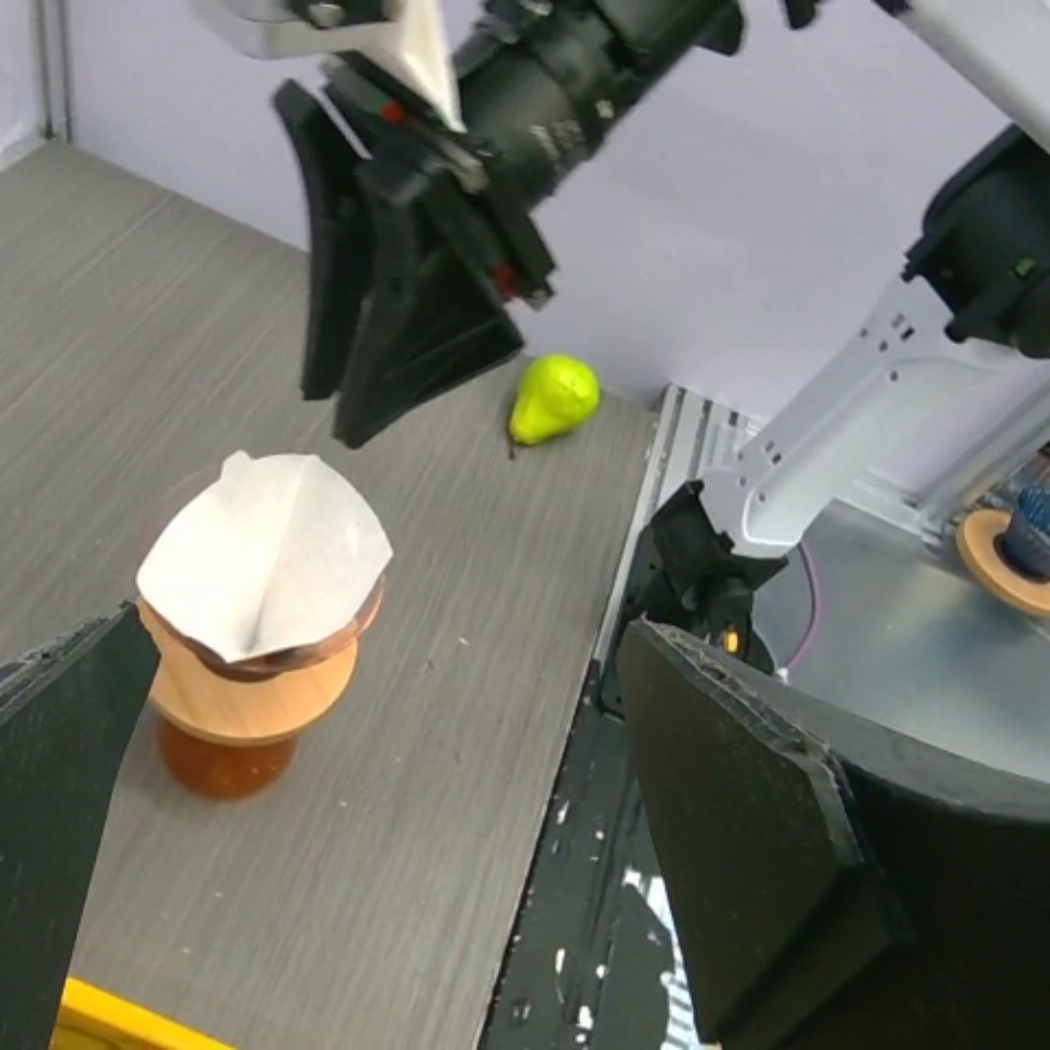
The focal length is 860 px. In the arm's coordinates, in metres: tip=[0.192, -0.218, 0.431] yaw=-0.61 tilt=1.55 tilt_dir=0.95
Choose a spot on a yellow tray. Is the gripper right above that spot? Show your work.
Yellow tray: at (95, 1018)
Spot straight below the gripper: (225, 1025)
Gap right in the picture ≈ -0.064 m
Gap up in the picture ≈ -0.007 m
Picture right, in the arm's axes = (cos(yaw), sin(yaw)) = (cos(-0.61), sin(-0.61)) = (0.820, -0.573)
Picture up, in the arm's axes = (-sin(yaw), cos(yaw)) = (0.573, 0.820)
Move = gap right * picture right + gap up * picture up = -0.064 * (0.820, -0.573) + (-0.007) * (0.573, 0.820) = (-0.056, 0.031) m
Target = tip + move = (0.192, -0.218) + (-0.056, 0.031) = (0.136, -0.187) m
Distance to move = sqrt((-0.056)^2 + 0.031^2) = 0.064 m
Lined up (within 0.02 m)? 0.064 >= 0.02, so no
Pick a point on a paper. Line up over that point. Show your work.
Paper: at (270, 563)
Spot straight below the gripper: (225, 1025)
Gap right in the picture ≈ -0.011 m, after correcting for the viewing angle (in raw pixels, the point is right of the landing spot)
Gap up in the picture ≈ 0.152 m
Picture right, in the arm's axes = (cos(yaw), sin(yaw)) = (cos(-0.61), sin(-0.61)) = (0.820, -0.573)
Picture up, in the arm's axes = (-sin(yaw), cos(yaw)) = (0.573, 0.820)
Move = gap right * picture right + gap up * picture up = -0.011 * (0.820, -0.573) + 0.152 * (0.573, 0.820) = (0.078, 0.131) m
Target = tip + move = (0.192, -0.218) + (0.078, 0.131) = (0.270, -0.087) m
Distance to move = sqrt(0.078^2 + 0.131^2) = 0.152 m
Already lined up (within 0.02 m)? 0.152 >= 0.02, so no
